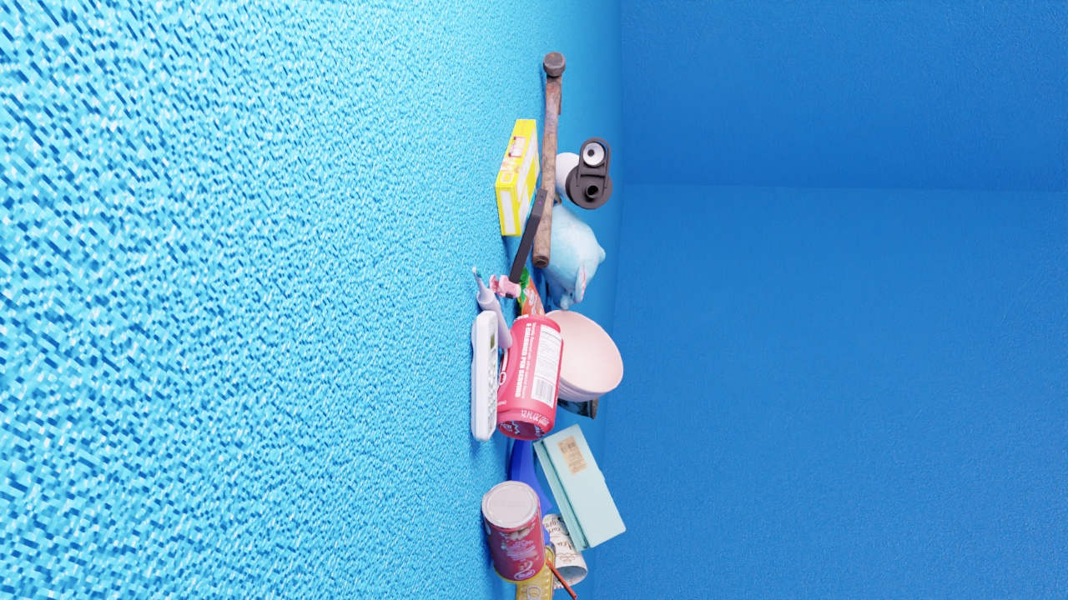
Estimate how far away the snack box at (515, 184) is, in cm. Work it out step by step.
Edge pixels: (532, 119), (503, 235)
Real size ≈ 14.7 cm
Size in pixels = √((532 - 503)² + (235 - 119)²) = 120 px
Focal length ≈ 770 px
Distance = focal length × real size / size in pixels = 770 × 14.7 / 120 = 94.3 cm
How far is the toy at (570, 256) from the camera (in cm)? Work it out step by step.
Edge pixels: (575, 214), (559, 308)
Real size ≈ 14.4 cm
Size in pixels = √((575 - 559)² + (308 - 214)²) = 95 px
Distance = focal length × real size / size in pixels = 770 × 14.4 / 95 = 116.7 cm
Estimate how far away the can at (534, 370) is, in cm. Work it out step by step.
Edge pixels: (536, 314), (522, 439)
Real size ≈ 15.3 cm
Size in pixels = √((536 - 522)² + (439 - 314)²) = 126 px
Distance = focal length × real size / size in pixels = 770 × 15.3 / 126 = 93.5 cm
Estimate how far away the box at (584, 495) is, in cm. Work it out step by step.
Edge pixels: (555, 432), (602, 542)
Real size ≈ 19.3 cm
Size in pixels = √((602 - 555)² + (542 - 432)²) = 120 px
Distance = focal length × real size / size in pixels = 770 × 19.3 / 120 = 123.8 cm
